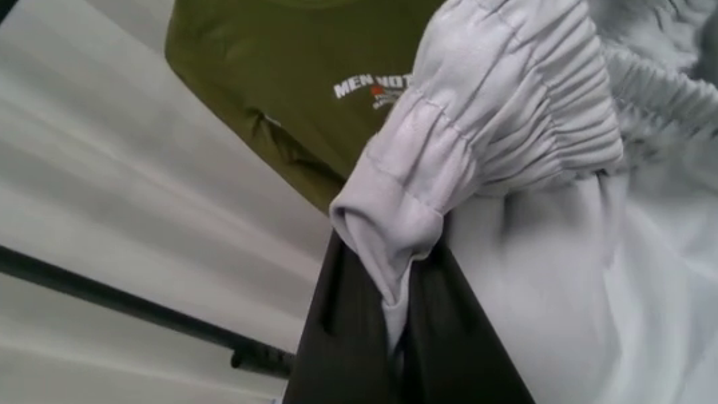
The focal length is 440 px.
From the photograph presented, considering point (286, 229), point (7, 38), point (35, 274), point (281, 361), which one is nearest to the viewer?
point (35, 274)

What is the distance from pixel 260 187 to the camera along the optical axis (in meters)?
1.152

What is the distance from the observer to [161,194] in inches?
39.12

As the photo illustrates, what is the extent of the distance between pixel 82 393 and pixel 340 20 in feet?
3.448

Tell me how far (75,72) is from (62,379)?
27.15 inches

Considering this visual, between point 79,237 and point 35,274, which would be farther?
point 79,237

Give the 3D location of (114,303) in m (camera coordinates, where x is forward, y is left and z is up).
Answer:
(0.432, 0.253, -0.105)

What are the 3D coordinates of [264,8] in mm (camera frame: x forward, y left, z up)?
(473, 104, 211)

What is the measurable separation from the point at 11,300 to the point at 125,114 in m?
0.455

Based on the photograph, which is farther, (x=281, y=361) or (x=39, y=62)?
(x=39, y=62)

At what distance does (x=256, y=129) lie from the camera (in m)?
0.606

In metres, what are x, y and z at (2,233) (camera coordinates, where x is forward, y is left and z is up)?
(0.804, 0.696, -0.061)

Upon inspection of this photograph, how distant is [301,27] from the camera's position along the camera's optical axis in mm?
484

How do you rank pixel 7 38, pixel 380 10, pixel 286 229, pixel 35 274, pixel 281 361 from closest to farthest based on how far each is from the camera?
1. pixel 35 274
2. pixel 380 10
3. pixel 281 361
4. pixel 7 38
5. pixel 286 229

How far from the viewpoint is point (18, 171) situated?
0.808m

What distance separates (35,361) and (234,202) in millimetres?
565

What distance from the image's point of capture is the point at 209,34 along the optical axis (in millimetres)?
509

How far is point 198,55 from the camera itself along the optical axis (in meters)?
0.531

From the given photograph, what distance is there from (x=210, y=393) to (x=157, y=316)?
2.973 ft

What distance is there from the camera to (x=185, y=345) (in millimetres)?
1130

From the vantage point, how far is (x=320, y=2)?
1.508 feet

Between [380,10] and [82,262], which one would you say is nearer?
[380,10]

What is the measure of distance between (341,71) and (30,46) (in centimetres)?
66.6
